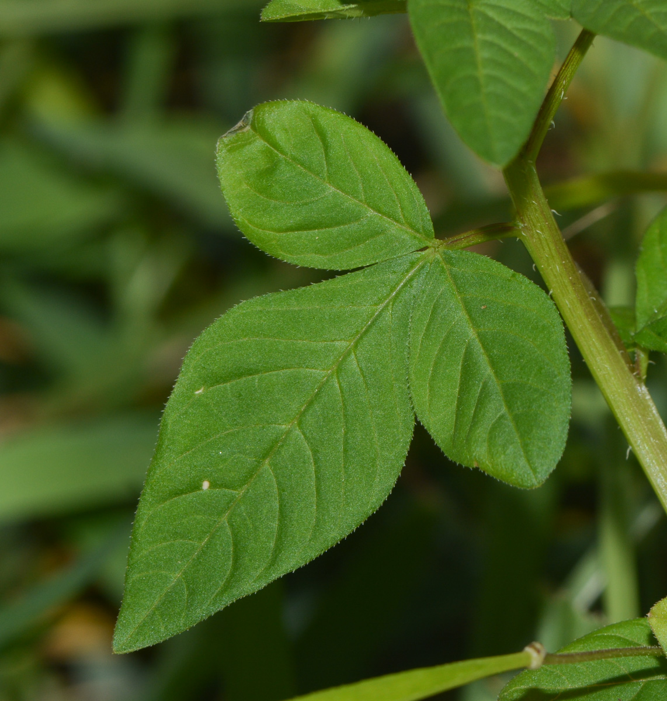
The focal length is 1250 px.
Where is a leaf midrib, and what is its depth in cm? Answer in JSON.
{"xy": [274, 449], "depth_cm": 9.9}
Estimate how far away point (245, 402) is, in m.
0.099
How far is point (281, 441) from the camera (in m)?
0.099
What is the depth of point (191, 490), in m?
0.097
